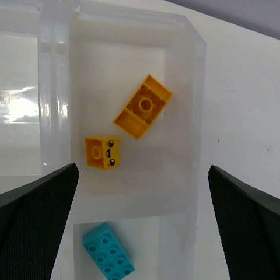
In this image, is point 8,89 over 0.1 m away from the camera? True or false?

true

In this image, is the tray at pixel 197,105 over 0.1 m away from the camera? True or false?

true

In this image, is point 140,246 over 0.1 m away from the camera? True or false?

true

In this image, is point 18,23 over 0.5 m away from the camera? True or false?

false

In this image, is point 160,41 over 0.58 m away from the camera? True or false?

false

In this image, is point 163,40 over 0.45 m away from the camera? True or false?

false

